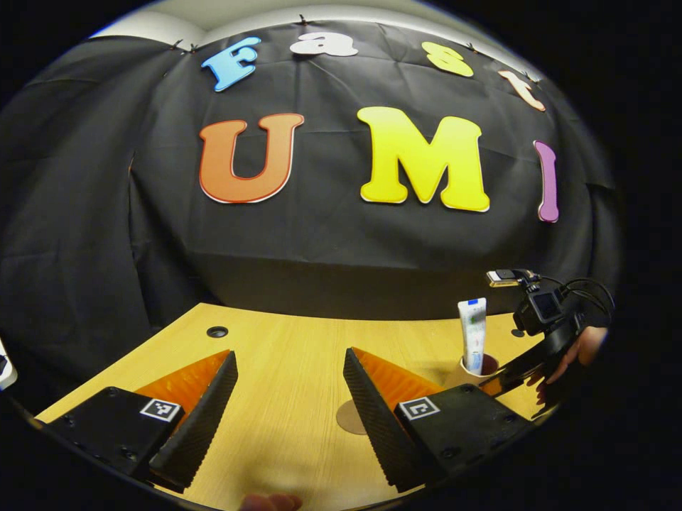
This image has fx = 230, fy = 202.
How far apart are the point at 460,172 and the point at 391,419 in real space, point to point? Answer: 57.8 centimeters
Camera-wise, the point at 471,318 or the point at 420,348, which is closer? Answer: the point at 471,318
Camera distance of the point at 138,179? Answer: 42.1 centimeters
Give the range difference of the point at 460,172 relative to the point at 391,419. Answer: 40.1 centimeters
Less than 100 centimeters from the camera: is that where the point at 192,255 is? Answer yes or no. Answer: yes
